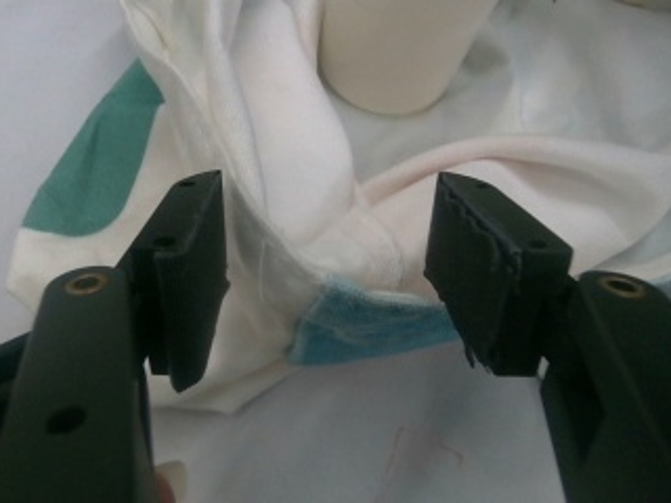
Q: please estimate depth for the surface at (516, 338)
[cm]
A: The surface at (516, 338) sits about 8.8 cm away.
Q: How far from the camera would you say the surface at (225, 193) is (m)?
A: Its depth is about 0.116 m.
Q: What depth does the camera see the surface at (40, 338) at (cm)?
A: That's 6.1 cm.
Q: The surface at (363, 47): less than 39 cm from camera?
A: yes
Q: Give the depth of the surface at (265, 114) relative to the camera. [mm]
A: I'd estimate 149 mm.
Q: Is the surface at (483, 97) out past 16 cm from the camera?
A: yes
